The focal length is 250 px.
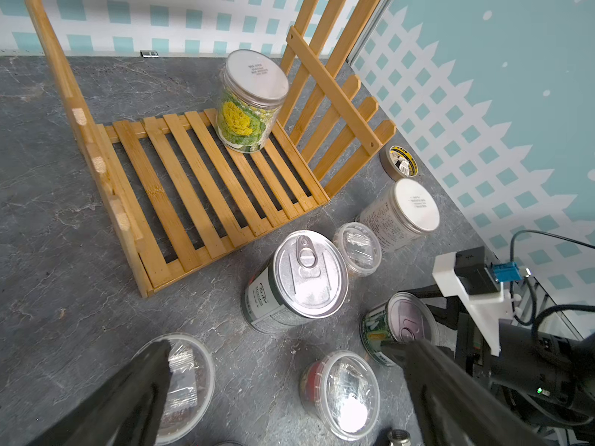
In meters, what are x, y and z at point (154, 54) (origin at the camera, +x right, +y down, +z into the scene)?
(-0.249, -0.274, 0.413)

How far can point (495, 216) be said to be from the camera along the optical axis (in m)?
0.63

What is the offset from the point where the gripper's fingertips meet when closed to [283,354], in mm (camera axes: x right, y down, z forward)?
(-12, 98, 203)

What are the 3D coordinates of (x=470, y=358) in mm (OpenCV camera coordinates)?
(169, 124, 257)

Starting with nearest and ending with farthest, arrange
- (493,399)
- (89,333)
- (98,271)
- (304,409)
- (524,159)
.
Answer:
(493,399)
(89,333)
(98,271)
(304,409)
(524,159)

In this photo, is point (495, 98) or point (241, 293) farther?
point (495, 98)

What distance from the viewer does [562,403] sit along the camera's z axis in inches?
9.32

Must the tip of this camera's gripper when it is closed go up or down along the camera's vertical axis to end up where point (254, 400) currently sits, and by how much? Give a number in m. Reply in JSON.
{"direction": "down", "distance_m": 0.128}

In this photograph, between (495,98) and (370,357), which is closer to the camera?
(370,357)

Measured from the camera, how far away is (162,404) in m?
0.09

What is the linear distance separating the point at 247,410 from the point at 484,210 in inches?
26.59

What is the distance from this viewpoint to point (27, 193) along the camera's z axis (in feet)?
0.82

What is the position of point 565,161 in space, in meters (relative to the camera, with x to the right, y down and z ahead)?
(0.526, -0.114, 0.515)

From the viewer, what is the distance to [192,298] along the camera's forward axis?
280 mm

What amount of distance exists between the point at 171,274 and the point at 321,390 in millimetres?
186

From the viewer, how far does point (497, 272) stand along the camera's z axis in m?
0.24

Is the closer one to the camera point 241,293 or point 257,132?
point 241,293

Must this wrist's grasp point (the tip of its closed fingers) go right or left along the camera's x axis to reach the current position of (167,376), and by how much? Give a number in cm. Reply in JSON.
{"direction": "left", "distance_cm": 4.5}

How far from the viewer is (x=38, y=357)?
20.8 cm

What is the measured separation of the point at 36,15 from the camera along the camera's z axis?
5.03 inches

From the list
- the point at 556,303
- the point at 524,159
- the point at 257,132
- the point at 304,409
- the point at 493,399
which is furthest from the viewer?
the point at 556,303

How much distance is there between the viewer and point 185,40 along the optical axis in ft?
1.51

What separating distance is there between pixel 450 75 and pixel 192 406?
0.76 meters

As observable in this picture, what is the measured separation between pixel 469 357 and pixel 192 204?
336mm

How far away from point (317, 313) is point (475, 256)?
0.16 metres

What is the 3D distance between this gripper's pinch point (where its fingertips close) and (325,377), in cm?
17.7

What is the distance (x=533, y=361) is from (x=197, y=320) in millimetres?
333
